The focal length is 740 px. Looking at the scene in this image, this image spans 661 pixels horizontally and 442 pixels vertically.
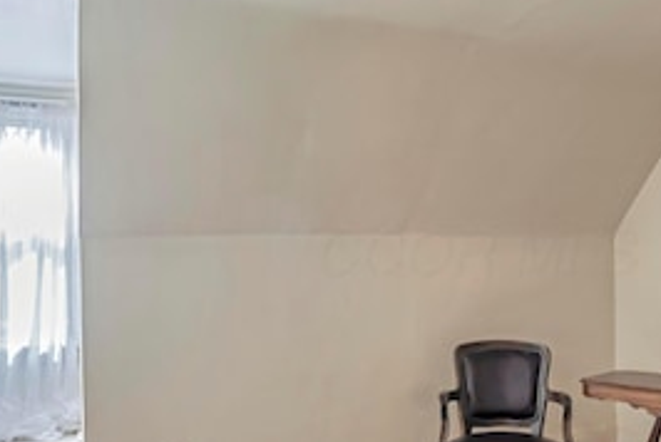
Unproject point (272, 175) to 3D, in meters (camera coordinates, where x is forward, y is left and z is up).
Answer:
(3.46, 0.23, 0.20)

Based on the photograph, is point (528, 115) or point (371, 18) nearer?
point (371, 18)

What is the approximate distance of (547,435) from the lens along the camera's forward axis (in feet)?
12.9

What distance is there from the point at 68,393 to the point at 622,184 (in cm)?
318

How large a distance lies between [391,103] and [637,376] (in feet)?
5.71

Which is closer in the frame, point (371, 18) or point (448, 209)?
point (371, 18)

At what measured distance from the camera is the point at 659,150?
3824 mm

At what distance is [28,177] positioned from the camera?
4.19 meters

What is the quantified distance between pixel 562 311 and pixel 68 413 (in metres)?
2.71

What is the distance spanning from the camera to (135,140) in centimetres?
322

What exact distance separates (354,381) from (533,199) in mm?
1358

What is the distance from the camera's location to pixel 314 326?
372 cm

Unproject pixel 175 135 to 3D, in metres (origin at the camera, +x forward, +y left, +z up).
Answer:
(3.25, 0.61, 0.35)

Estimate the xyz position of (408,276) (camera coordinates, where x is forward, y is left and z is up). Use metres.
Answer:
(3.87, -0.43, -0.30)

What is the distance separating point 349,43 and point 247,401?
1.71 meters

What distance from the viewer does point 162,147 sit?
327cm

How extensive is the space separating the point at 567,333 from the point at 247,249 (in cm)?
190

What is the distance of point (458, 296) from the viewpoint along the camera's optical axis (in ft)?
13.0

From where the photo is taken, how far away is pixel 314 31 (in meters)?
3.07

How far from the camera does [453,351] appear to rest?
3.90m
